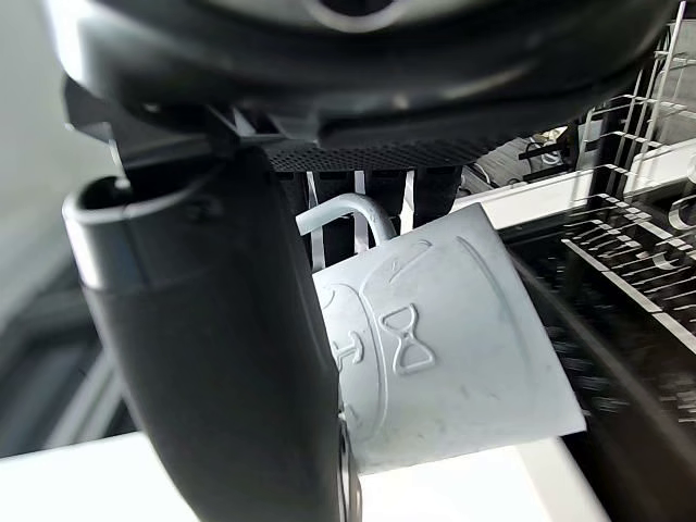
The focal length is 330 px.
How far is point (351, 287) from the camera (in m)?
0.098
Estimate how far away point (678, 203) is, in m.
0.541
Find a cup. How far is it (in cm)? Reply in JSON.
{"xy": [458, 338], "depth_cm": 8.5}
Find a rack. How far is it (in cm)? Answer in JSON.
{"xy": [643, 250], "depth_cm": 48.4}
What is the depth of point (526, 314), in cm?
8.1
